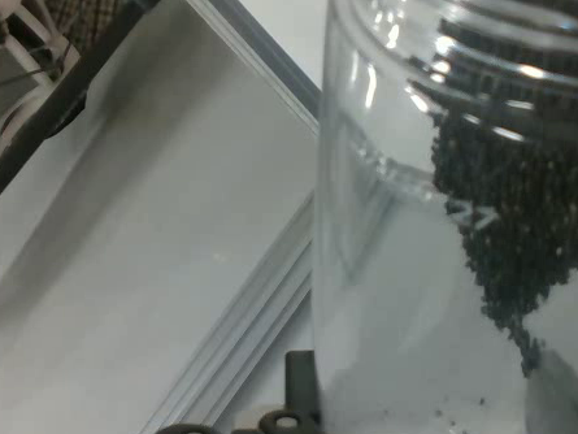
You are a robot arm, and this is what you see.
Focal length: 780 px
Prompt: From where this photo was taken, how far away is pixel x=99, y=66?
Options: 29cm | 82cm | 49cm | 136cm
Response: 82cm

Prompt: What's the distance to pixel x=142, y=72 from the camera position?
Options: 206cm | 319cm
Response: 206cm

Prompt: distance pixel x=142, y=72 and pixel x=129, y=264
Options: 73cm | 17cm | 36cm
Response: 73cm

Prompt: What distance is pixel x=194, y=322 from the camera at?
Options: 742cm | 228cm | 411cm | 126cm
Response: 126cm

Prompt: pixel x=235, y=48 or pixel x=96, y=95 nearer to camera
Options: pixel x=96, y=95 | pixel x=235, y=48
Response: pixel x=235, y=48

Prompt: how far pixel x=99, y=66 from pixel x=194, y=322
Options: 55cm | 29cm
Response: 55cm

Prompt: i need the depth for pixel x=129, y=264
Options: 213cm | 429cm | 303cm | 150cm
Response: 150cm

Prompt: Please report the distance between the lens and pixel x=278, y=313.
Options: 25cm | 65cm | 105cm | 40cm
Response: 105cm

